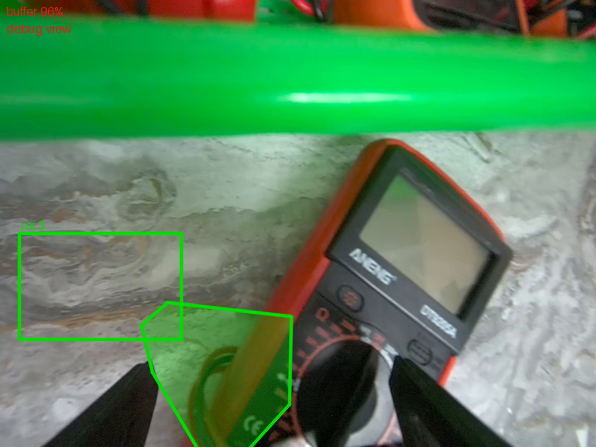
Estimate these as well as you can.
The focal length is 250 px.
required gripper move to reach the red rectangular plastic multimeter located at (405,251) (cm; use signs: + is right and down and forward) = [+5.8, -3.0, +3.2]
